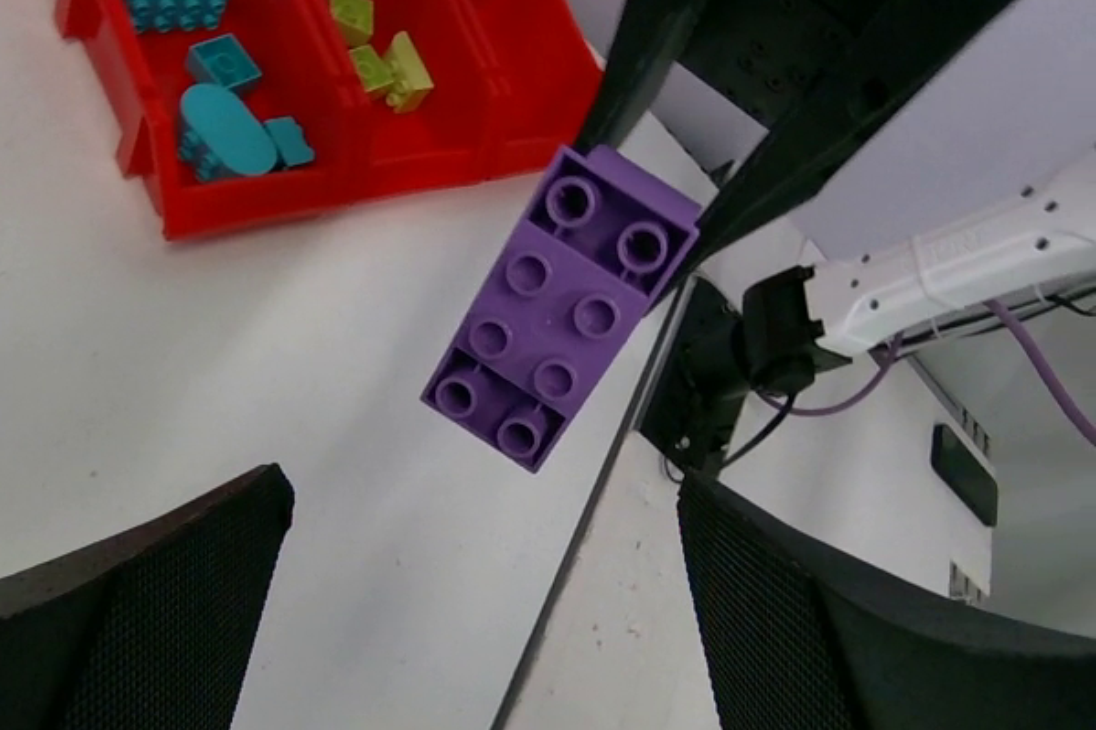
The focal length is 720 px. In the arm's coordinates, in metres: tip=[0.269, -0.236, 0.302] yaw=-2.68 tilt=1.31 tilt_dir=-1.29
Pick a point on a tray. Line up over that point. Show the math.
Tray: at (293, 202)
Spot straight below the gripper: (193, 596)
Error right in the picture ≈ 0.012 m
Error up in the picture ≈ 0.233 m
Picture right, in the arm's axes = (cos(yaw), sin(yaw)) = (cos(-2.68), sin(-2.68)) = (-0.895, -0.445)
Picture up, in the arm's axes = (-sin(yaw), cos(yaw)) = (0.445, -0.895)
Move = error right · picture right + error up · picture up = 0.012 · (-0.895, -0.445) + 0.233 · (0.445, -0.895) = (0.093, -0.214) m
Goal = tip + move = (0.269, -0.236) + (0.093, -0.214) = (0.362, -0.450) m
Distance to move = √(0.093² + (-0.214)²) = 0.233 m
Lined up before moving (within 0.02 m)? 0.233 ≥ 0.02, so no
